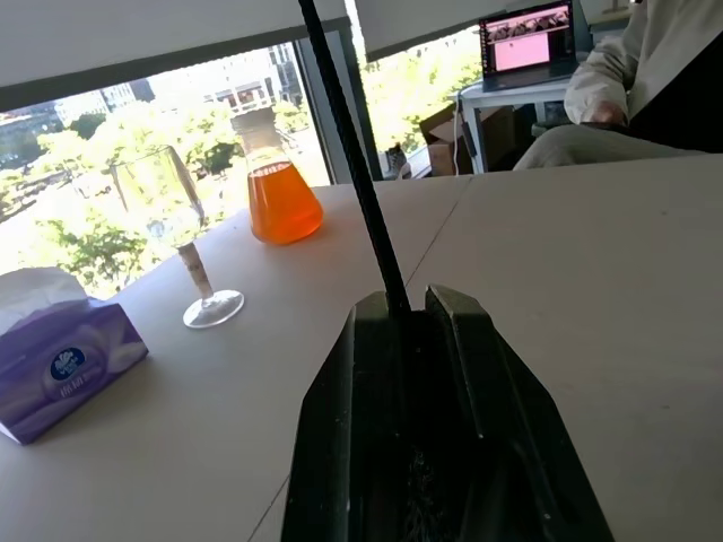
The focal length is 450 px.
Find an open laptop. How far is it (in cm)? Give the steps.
Location: (528, 38)
Edges: (483, 53), (574, 37)
Size in the image = √((574 - 483)² + (53 - 37)²) = 92 px
True size ≈ 27.0 cm
Depth = focal length × true size / size in the image = 450 × 27.0 / 92 = 132.1 cm
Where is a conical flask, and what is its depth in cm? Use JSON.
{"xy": [279, 192], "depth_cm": 55.5}
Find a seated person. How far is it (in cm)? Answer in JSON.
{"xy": [633, 79], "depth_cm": 92.1}
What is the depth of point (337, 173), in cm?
152.8
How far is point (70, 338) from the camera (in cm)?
35.1
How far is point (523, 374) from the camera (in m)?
0.068
